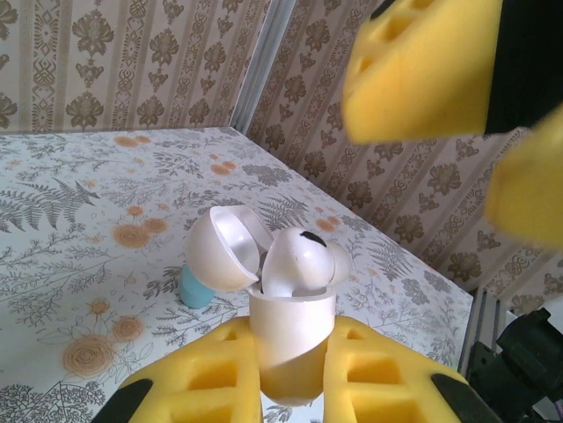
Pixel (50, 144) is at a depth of 54 cm.
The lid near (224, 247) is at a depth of 8 cm.
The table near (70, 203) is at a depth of 45 cm.
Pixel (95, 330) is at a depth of 33 cm.
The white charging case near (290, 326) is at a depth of 7 cm.
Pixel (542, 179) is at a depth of 5 cm.
